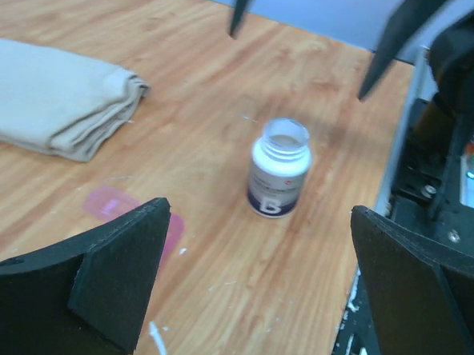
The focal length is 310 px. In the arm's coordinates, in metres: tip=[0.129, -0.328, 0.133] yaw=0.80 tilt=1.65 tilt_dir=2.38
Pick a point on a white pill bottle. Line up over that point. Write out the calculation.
White pill bottle: pixel (282, 153)
Spot straight below the gripper: (242, 307)
Offset right in the picture ≈ 0.020 m
Offset up in the picture ≈ 0.087 m
Picture right, in the arm's axes = (cos(yaw), sin(yaw)) = (cos(0.80), sin(0.80)) = (0.697, 0.717)
Picture up, in the arm's axes = (-sin(yaw), cos(yaw)) = (-0.717, 0.697)
Move = offset right × picture right + offset up × picture up = 0.020 × (0.697, 0.717) + 0.087 × (-0.717, 0.697) = (-0.048, 0.075) m
Goal = tip + move = (0.129, -0.328) + (-0.048, 0.075) = (0.081, -0.253) m
Distance to move = √((-0.048)² + 0.075²) = 0.089 m
Lined up before the move (within 0.02 m)? 0.089 ≥ 0.02, so no
